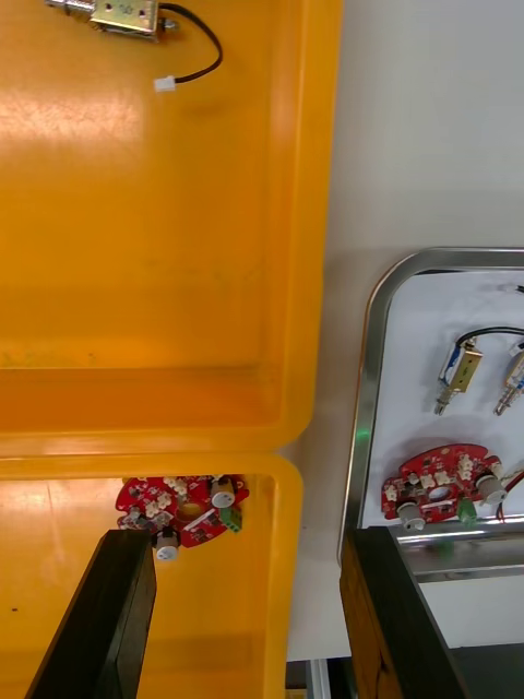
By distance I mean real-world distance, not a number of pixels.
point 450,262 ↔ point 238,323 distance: 12.9 cm
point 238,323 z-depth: 27.3 cm
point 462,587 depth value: 38.8 cm
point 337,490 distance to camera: 33.0 cm
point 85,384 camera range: 26.3 cm
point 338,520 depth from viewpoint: 34.1 cm
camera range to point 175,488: 29.3 cm
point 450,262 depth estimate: 23.9 cm
